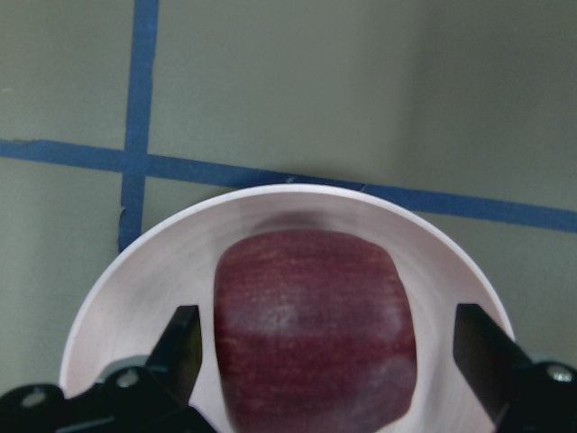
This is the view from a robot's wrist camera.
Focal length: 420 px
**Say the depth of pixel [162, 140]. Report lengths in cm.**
18.2 cm

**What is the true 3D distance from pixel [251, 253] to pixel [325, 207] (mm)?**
42 mm

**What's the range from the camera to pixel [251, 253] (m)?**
0.140 m

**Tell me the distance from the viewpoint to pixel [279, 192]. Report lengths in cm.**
16.2 cm

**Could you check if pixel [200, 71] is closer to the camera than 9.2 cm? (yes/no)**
No

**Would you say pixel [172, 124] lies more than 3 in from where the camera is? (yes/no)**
Yes

